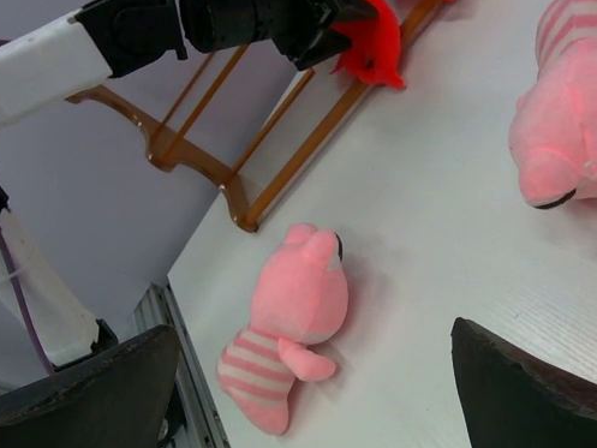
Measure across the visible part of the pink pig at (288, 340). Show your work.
True size: about 18.8 cm
Edge pixels: (251, 420), (337, 237)
Size in pixels = sqrt((337 - 251)^2 + (420 - 237)^2) = 202 px
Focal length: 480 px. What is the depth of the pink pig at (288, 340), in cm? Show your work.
Depth = focal length * true size / size in pixels = 480 * 18.8 / 202 = 44.7 cm
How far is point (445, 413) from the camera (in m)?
0.344
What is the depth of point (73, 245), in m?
0.843
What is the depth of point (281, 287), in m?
0.427
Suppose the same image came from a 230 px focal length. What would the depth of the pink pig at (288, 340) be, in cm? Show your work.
Depth = focal length * true size / size in pixels = 230 * 18.8 / 202 = 21.4 cm
